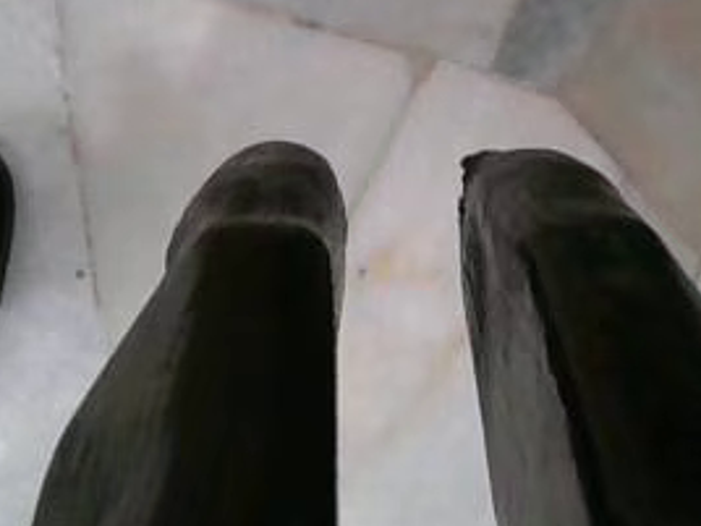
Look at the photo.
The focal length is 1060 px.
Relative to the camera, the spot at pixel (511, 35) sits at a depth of 64.6 cm.
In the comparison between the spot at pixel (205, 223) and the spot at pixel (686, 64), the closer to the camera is the spot at pixel (205, 223).
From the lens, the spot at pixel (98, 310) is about 64.0 cm away.
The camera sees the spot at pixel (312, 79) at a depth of 63.2 cm.
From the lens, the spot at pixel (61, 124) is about 61.5 cm away.
